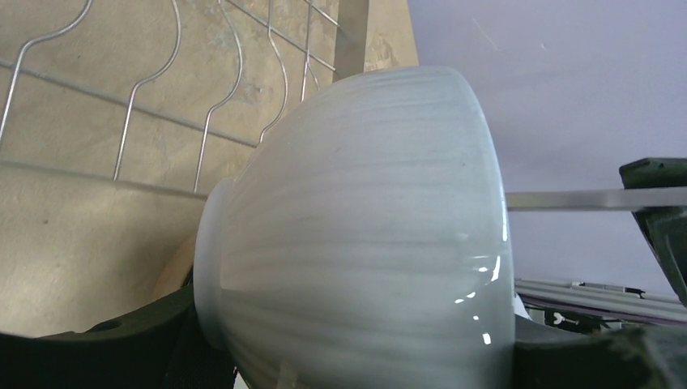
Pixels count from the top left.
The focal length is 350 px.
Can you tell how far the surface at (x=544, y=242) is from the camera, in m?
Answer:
roughly 0.648 metres
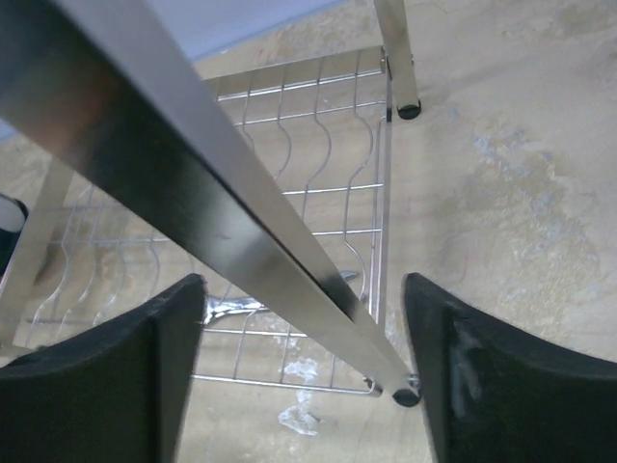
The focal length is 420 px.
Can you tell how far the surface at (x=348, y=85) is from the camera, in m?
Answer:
roughly 0.455 metres
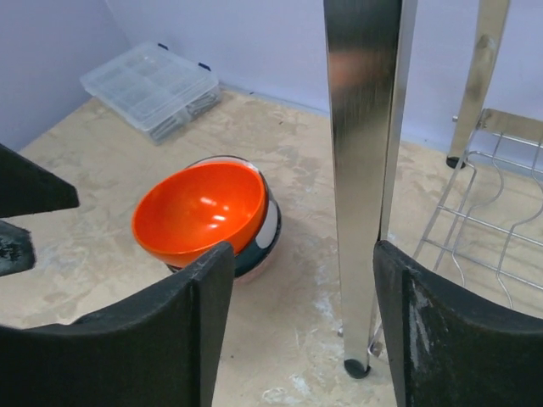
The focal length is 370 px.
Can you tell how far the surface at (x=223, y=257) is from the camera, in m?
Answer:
roughly 0.128 metres
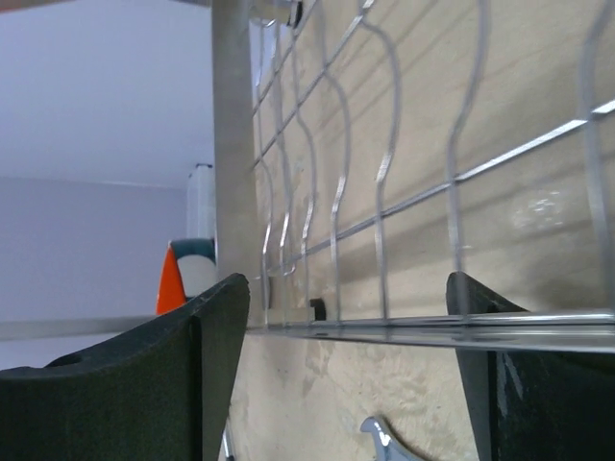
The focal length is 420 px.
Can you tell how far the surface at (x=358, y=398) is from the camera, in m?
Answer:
roughly 0.257 metres
